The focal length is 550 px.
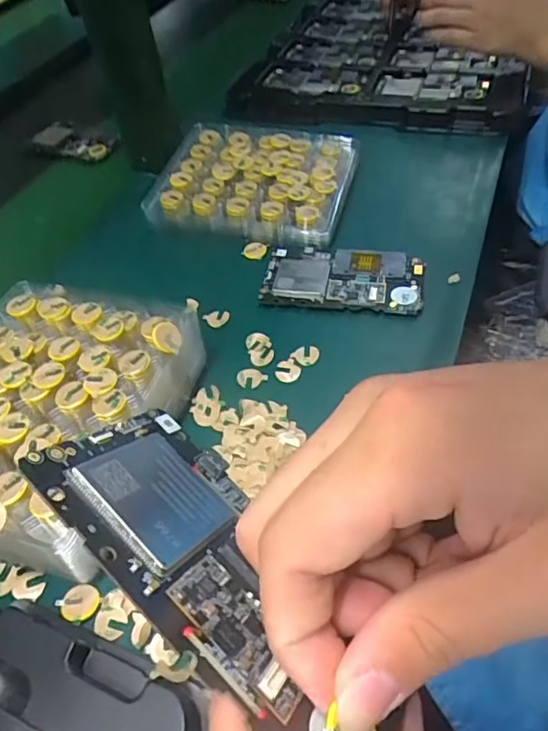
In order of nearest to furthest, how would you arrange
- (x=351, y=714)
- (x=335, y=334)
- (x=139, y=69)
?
(x=351, y=714) → (x=335, y=334) → (x=139, y=69)

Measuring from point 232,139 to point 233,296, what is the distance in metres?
0.20

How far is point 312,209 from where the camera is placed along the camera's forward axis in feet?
1.55

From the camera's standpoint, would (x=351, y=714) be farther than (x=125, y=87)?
No

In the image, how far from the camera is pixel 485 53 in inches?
26.23

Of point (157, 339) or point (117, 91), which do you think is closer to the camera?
point (157, 339)

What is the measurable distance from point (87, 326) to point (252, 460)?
142 millimetres

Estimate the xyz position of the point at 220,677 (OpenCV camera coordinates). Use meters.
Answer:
(-0.013, 0.078, 0.138)

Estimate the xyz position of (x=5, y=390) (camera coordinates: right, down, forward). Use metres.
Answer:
(-0.164, 0.015, 0.338)

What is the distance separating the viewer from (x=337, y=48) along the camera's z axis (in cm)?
72.3

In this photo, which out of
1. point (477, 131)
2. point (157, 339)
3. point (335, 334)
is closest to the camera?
point (157, 339)

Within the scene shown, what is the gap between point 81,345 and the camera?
14.08 inches

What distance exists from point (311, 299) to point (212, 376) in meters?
0.10

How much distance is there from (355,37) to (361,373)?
56.8 centimetres

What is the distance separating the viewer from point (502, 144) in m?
0.56

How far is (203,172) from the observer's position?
0.53 meters

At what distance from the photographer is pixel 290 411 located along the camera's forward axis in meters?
0.37

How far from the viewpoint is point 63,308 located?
15.01 inches

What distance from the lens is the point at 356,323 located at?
0.42m

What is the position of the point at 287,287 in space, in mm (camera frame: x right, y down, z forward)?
(11, -62, 441)

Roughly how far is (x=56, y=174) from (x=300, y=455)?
59.3 centimetres

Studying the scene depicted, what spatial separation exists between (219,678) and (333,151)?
1.597ft
